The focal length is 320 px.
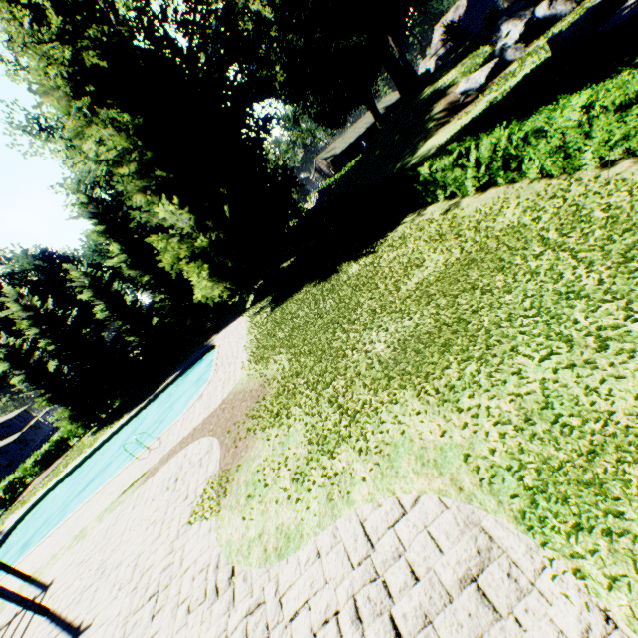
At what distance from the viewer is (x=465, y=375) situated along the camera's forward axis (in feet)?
18.9

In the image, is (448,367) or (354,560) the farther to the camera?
(448,367)

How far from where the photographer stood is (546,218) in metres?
7.79

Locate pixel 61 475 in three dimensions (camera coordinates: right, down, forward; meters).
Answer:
(-20.36, 12.33, 25.20)

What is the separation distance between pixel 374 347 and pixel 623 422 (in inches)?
204

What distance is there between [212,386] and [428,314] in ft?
38.7

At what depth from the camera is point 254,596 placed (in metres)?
5.23

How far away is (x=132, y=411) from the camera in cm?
2572

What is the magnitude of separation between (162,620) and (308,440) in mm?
4296

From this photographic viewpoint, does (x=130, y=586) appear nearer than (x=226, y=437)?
Yes

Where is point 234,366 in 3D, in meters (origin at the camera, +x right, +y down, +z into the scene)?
(-4.22, 2.37, 15.99)

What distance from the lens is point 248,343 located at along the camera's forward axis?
1741 centimetres

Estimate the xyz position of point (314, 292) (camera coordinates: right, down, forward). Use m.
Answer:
(-0.23, -1.33, 16.05)

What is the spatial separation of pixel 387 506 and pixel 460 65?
37.1 metres

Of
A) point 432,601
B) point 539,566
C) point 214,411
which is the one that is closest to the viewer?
point 539,566

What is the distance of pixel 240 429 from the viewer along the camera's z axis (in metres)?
10.2

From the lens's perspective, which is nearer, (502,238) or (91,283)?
(502,238)

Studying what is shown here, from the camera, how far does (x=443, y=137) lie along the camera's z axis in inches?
848

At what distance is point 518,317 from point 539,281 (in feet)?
3.19

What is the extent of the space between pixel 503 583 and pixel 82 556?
13644 mm

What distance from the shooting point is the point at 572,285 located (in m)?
5.68

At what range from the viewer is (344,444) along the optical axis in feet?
21.5

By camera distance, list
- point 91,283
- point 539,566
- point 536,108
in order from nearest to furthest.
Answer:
point 539,566, point 536,108, point 91,283
